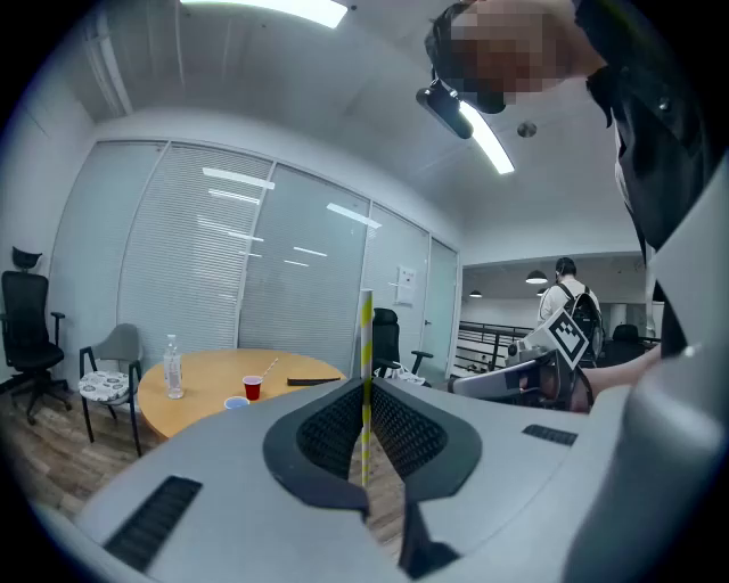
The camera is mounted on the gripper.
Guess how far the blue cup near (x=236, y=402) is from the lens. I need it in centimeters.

It's about 40.1cm away.

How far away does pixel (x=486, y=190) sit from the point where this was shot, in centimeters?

Its depth is about 246.5cm.

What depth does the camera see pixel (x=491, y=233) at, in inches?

100.7in, roughly.

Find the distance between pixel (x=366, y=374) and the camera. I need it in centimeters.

Roughly 10.5cm from the viewpoint.

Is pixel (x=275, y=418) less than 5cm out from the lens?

no

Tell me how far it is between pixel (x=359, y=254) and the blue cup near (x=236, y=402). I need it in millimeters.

1604mm

